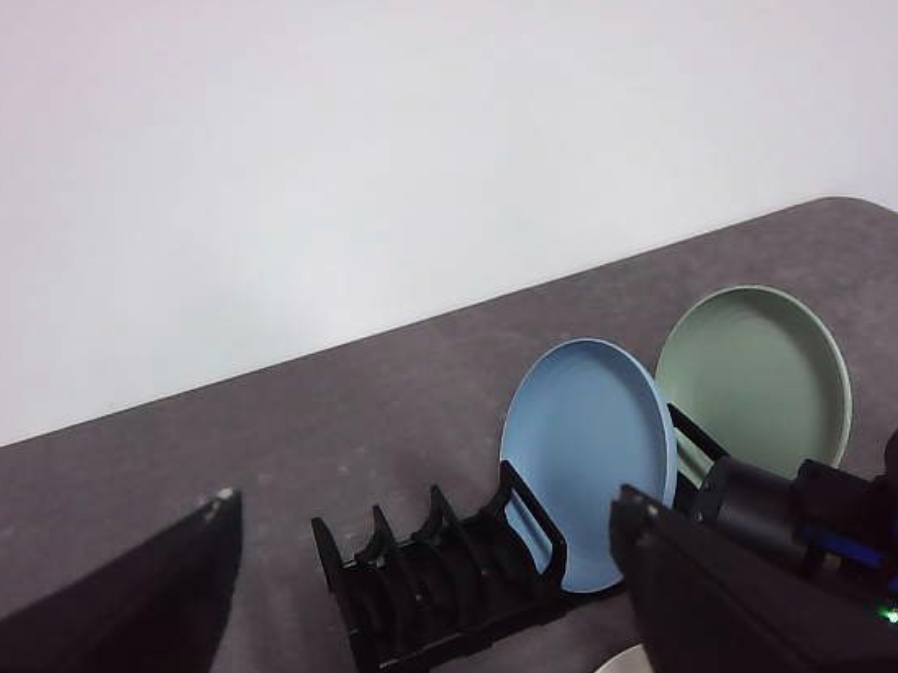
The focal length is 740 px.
estimated width of the green plate located at (752, 365): 7 inches.
